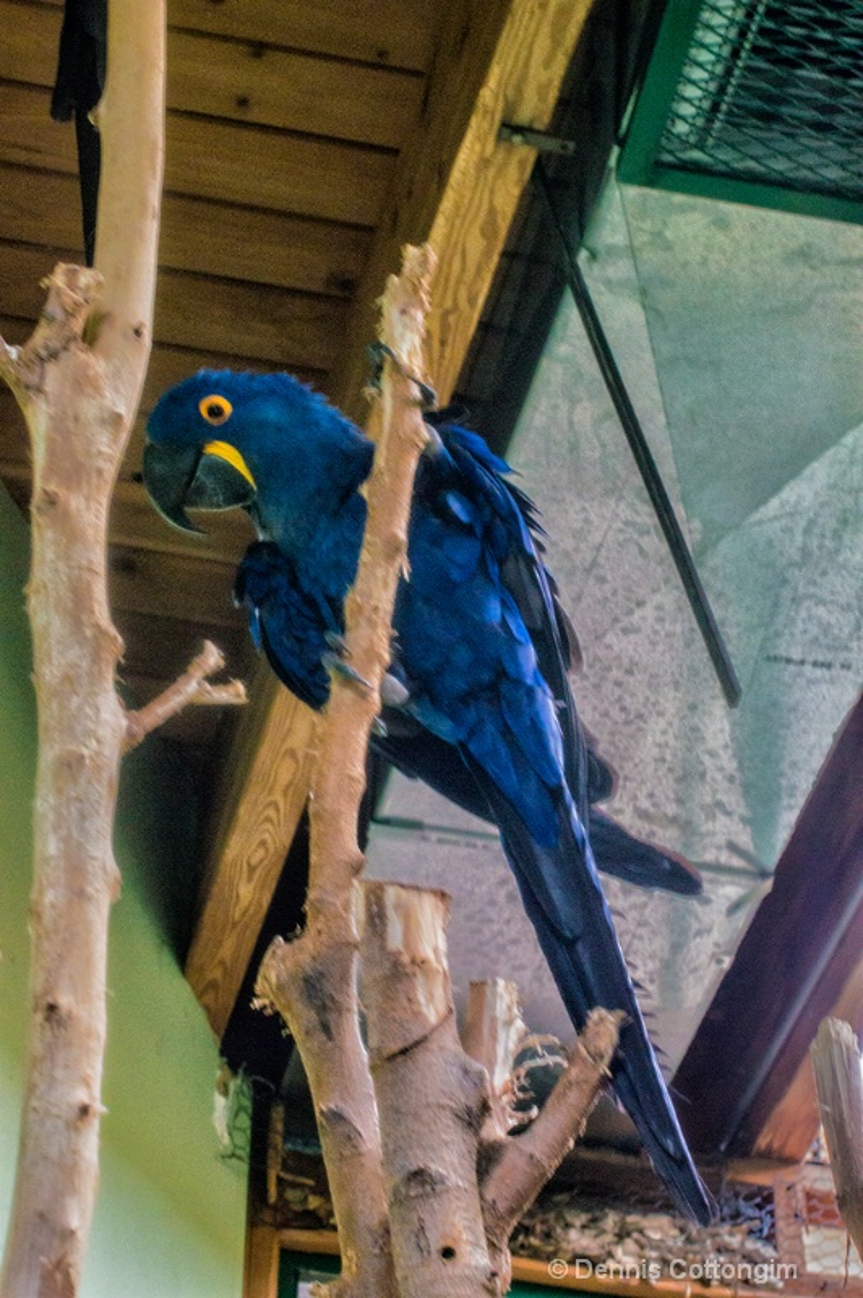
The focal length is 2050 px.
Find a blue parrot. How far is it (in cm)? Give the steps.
Location: (442, 662)
Endpoints: (247, 377), (708, 1220)
Size in pixels = √((708 - 247)² + (1220 - 377)²) = 961 px
Actual size ≈ 92.8 cm
Depth = focal length · actual size / size in pixels = 2050 · 92.8 / 961 = 198.0 cm
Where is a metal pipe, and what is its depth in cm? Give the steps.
Location: (639, 451)
Endpoints: (537, 164), (737, 700)
Size in pixels = √((737 - 537)² + (700 - 164)²) = 572 px
Actual size ≈ 58.5 cm
Depth = focal length · actual size / size in pixels = 2050 · 58.5 / 572 = 209.7 cm
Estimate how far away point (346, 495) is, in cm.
200.1
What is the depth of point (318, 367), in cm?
251.2
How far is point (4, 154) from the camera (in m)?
2.338
